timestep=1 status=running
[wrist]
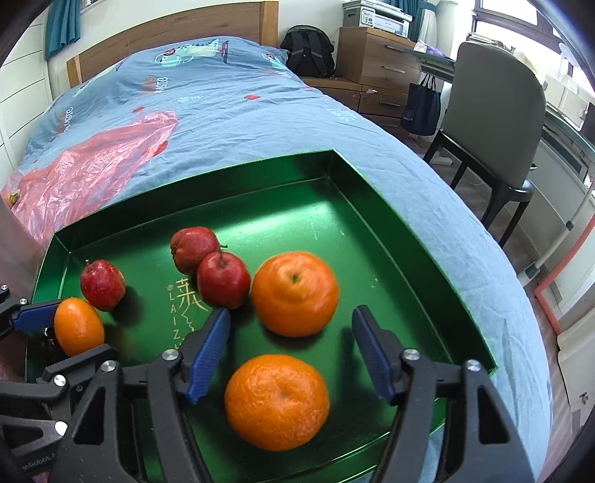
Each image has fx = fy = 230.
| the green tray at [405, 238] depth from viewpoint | 13.8 centimeters |
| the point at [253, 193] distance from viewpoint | 19.9 centimeters |
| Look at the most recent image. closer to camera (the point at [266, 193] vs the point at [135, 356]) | the point at [135, 356] |
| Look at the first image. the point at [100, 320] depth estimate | 10.8 centimeters |
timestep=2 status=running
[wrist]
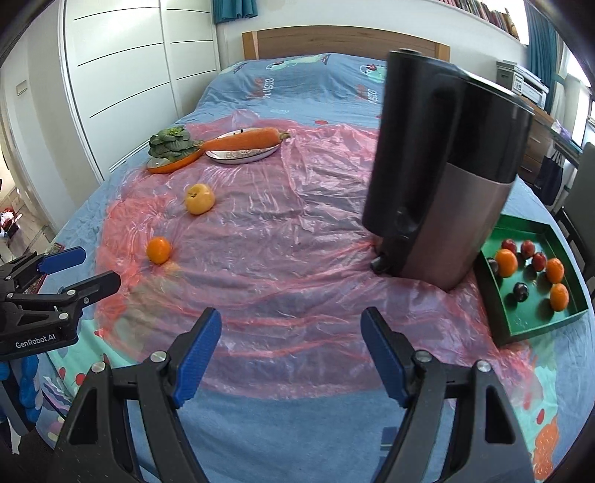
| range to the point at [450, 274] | 21.3 centimeters |
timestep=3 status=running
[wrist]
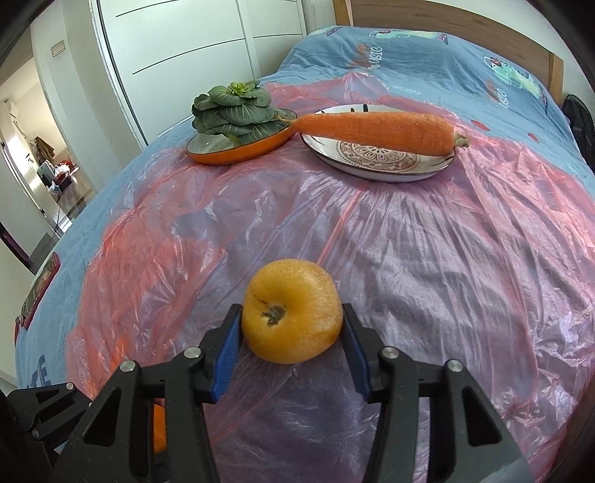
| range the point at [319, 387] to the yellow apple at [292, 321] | 4.7 centimeters |
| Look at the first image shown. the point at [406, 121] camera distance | 111.3 centimeters |
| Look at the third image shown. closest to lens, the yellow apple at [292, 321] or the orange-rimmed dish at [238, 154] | the yellow apple |
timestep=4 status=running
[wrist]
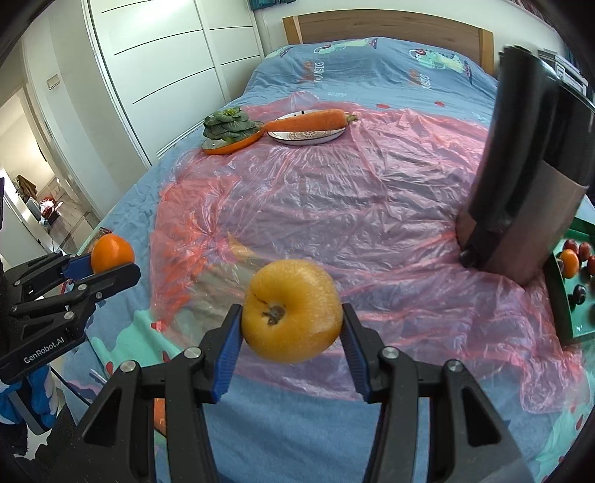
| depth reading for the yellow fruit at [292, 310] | 9.5 centimeters |
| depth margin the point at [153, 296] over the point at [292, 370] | 8.3 centimeters |
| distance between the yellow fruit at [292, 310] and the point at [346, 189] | 25.6 centimeters |
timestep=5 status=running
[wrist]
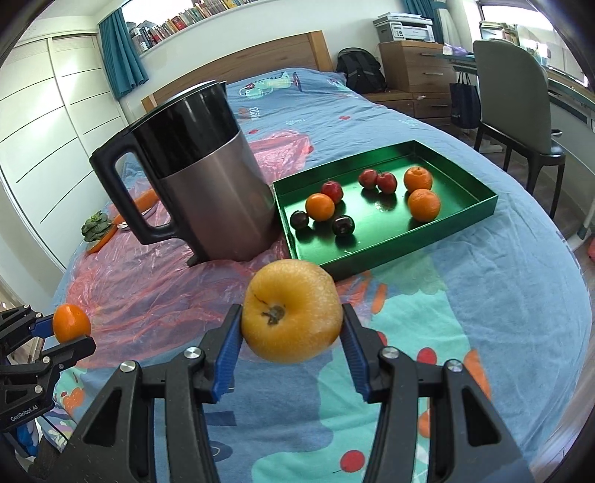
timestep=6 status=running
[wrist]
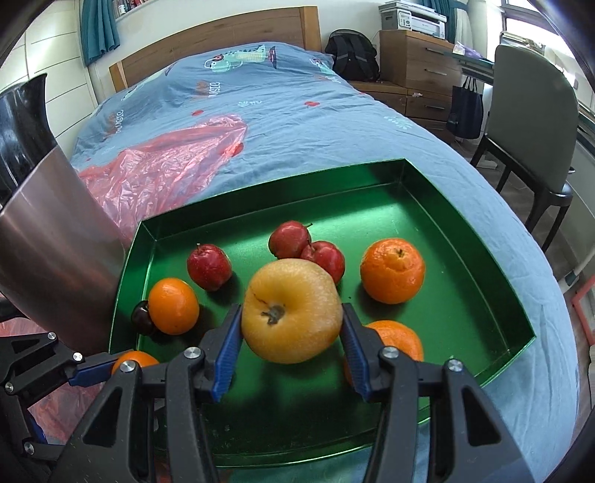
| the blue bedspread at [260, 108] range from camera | 51.3 centimeters |
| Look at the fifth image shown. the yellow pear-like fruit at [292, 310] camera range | 9.6 centimeters |
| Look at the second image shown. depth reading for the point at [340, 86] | 88.3 centimeters |
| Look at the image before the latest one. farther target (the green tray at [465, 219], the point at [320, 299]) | the green tray at [465, 219] |
